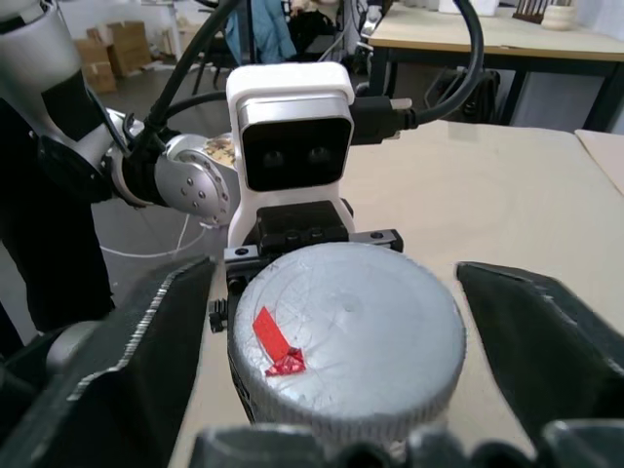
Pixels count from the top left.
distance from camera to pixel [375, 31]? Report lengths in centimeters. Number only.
113.0
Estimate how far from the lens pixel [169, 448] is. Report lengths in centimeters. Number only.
6.7
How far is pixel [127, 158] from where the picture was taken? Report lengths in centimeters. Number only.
28.3
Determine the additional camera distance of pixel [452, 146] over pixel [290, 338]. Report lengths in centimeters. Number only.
46.1
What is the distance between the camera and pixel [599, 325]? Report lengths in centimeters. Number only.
6.5
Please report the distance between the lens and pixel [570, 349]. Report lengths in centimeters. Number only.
6.4
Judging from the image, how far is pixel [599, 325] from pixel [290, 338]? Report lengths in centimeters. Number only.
5.6
